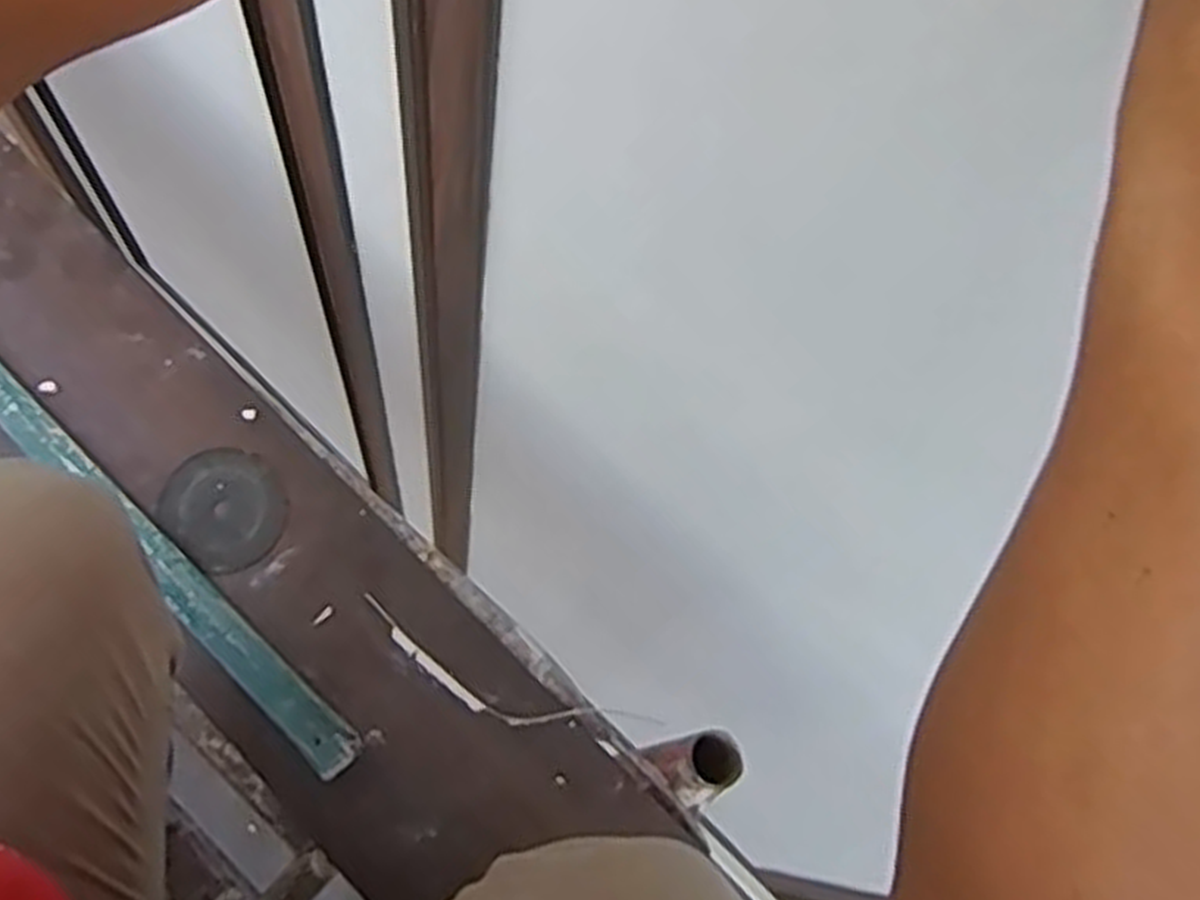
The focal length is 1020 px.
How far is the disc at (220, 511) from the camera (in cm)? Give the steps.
Opposite edges: (181, 463), (270, 552)
Real size ≈ 10.3 cm
Size in pixels = √((270 − 181)² + (552 − 463)²) = 126 px
Depth = focal length × real size / size in pixels = 1020 × 10.3 / 126 = 83.4 cm
